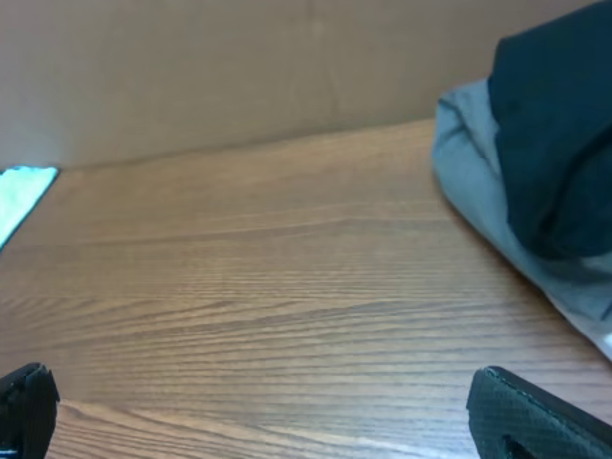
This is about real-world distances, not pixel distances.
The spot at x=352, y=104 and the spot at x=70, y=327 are 17 in apart.
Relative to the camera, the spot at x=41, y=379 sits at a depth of 3 in.
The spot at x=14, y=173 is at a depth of 29 in.
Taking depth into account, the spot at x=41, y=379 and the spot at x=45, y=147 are 29 in apart.
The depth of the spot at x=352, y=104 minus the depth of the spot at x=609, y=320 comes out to 10 in.
